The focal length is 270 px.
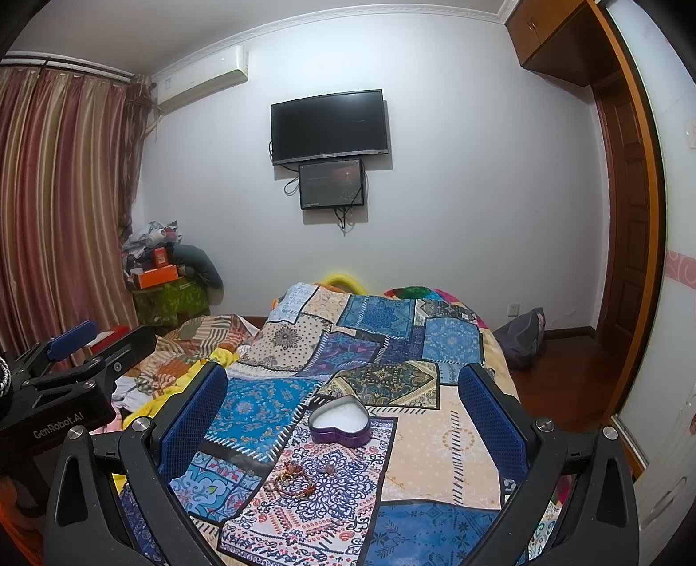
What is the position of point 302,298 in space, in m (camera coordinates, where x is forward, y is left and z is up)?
(1.024, 0.170, -0.060)

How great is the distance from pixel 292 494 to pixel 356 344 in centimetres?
57.4

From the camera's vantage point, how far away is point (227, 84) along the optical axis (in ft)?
5.03

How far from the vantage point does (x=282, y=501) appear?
0.889ft

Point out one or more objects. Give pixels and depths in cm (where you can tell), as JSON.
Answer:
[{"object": "small trinket", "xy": [328, 467], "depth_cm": 32.6}, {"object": "dark bag", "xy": [524, 335], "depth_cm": 141.4}, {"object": "wardrobe door", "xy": [628, 262]}]

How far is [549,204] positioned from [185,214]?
2712 mm

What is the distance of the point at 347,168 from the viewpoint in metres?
1.55

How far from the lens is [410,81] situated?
1.41 m

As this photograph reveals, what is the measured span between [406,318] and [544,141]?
5.390 feet

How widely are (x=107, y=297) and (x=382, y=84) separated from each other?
2.37 m

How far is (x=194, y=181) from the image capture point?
5.833 feet

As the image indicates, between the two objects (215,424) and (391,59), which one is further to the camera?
(391,59)

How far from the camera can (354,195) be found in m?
1.59

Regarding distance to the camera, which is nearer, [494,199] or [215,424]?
[215,424]

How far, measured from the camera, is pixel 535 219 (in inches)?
59.42

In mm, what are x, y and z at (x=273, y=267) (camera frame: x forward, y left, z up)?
(1855, 516, 112)

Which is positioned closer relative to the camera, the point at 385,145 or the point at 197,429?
the point at 197,429

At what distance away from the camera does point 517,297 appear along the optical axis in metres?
1.67
